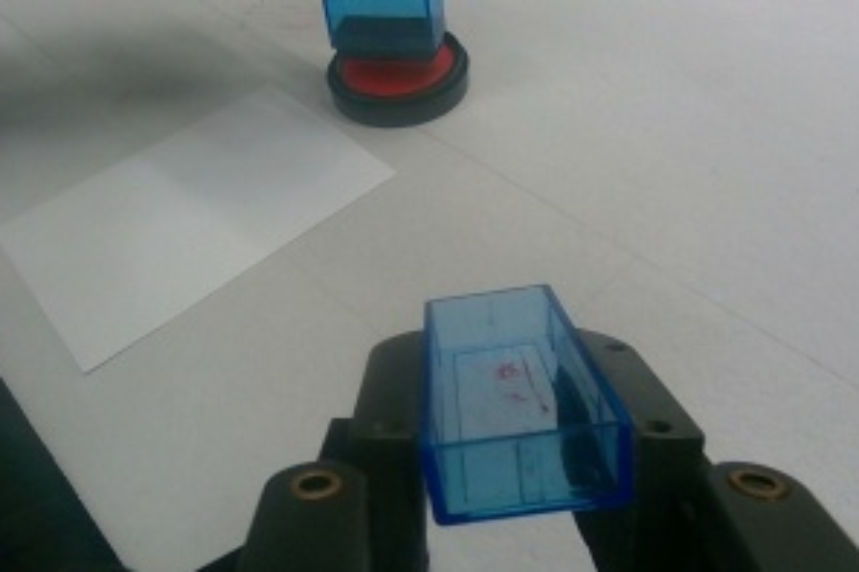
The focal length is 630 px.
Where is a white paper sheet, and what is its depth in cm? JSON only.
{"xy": [158, 230], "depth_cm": 26.8}
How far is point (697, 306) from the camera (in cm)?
22.5
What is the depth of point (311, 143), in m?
0.294
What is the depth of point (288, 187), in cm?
27.8
